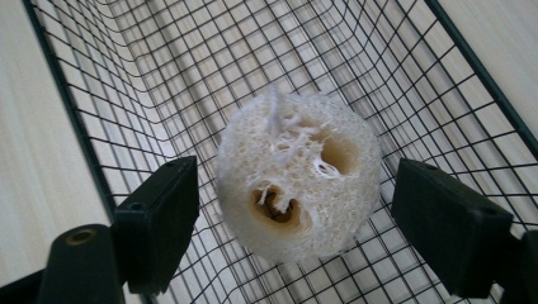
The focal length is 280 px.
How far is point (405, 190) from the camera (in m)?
0.090
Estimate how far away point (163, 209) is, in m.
0.069
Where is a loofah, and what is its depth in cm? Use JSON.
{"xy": [300, 156], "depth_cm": 9.5}
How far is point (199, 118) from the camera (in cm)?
18.9
